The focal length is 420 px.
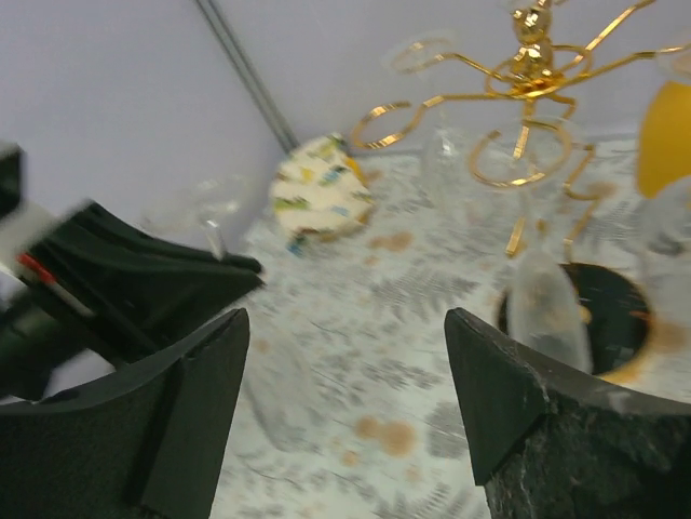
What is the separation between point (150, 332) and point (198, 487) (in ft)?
0.616

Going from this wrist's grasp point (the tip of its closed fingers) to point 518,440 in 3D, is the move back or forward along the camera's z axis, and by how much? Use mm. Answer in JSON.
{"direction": "back", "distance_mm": 62}

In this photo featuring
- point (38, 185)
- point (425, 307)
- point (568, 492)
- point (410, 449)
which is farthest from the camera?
point (38, 185)

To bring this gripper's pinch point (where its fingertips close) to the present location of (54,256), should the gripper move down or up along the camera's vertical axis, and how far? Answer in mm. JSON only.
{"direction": "up", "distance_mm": 23}

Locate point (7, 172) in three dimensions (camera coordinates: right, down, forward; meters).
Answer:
(-0.192, -0.051, 0.234)

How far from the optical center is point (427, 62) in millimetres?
342

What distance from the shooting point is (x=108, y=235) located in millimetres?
259

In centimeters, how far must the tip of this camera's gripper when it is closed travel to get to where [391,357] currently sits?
39.7

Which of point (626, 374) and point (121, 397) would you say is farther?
point (626, 374)

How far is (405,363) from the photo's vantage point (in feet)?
1.693

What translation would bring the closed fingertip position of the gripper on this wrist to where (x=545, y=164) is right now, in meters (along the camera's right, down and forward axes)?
(0.096, -0.067, 0.054)

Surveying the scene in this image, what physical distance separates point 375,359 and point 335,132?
22.99 inches

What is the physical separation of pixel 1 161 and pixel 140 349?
130 millimetres

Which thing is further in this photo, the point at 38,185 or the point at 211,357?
the point at 38,185

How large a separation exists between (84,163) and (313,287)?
42.8 centimetres

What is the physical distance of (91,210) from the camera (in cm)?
26.1

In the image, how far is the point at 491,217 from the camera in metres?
0.624

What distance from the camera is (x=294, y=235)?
28.79 inches

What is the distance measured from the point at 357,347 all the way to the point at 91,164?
0.537 meters

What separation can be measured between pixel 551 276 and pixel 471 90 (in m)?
0.546

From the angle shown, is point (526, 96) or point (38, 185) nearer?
point (526, 96)

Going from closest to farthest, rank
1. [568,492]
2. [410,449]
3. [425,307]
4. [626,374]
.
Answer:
[568,492] → [626,374] → [410,449] → [425,307]

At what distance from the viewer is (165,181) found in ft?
2.627

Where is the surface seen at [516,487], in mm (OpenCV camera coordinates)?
(35, 47, 88)

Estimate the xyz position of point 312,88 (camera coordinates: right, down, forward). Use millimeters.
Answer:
(-76, -365, 873)

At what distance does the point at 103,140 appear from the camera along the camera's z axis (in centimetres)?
70.6

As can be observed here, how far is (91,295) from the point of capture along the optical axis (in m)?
0.245
